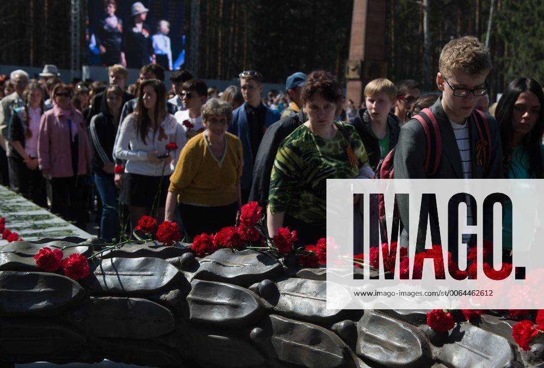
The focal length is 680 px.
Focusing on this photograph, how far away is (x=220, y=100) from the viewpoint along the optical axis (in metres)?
4.67

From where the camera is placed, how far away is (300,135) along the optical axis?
10.6 feet

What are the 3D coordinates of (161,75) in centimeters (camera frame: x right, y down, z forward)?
(-107, -106, 668)

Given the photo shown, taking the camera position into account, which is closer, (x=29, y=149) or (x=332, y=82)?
(x=332, y=82)

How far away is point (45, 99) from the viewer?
1208cm

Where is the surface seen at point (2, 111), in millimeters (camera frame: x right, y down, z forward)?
(-3345, -906, 8508)

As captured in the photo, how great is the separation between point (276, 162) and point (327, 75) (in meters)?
0.50

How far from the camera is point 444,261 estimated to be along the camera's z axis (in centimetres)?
199

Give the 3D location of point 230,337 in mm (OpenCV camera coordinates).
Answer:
(-125, 462, 2062)

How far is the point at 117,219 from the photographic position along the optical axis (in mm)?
5762

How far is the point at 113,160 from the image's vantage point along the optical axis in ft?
20.2

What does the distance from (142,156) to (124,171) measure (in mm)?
239

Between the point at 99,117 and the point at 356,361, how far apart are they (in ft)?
16.1

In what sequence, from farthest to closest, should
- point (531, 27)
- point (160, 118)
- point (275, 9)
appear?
point (275, 9) > point (531, 27) > point (160, 118)

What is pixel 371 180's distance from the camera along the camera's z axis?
3123mm

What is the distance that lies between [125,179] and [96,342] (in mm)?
3096

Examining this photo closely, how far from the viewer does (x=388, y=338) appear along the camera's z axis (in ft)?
6.03

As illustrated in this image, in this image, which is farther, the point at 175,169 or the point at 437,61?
the point at 437,61

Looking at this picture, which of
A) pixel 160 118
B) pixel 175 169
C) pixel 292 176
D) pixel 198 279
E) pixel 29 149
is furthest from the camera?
pixel 29 149

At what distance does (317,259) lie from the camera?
86.8 inches

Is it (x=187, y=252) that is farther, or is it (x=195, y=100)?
(x=195, y=100)

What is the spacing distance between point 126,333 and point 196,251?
1.14ft

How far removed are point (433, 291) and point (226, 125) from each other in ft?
9.43
